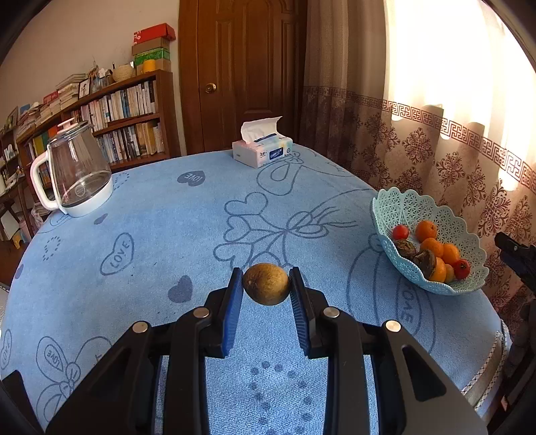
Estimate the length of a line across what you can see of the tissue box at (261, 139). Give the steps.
Actual size ≈ 12.7 cm
Edges: (232, 153), (279, 132)
Apparent size = √((279 − 232)² + (153 − 132)²) = 51 px
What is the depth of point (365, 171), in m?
0.970
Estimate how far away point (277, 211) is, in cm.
32.3
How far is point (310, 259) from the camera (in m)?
0.247
